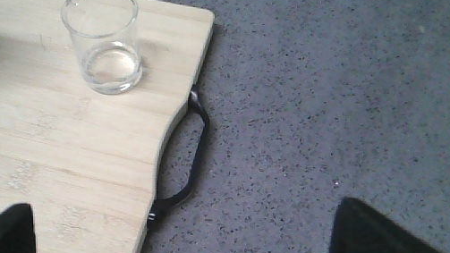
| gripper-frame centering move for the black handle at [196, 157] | Right 0.006 meters, down 0.060 meters |
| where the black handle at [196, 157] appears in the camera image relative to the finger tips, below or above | Above |
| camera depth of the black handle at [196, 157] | 0.292 meters |
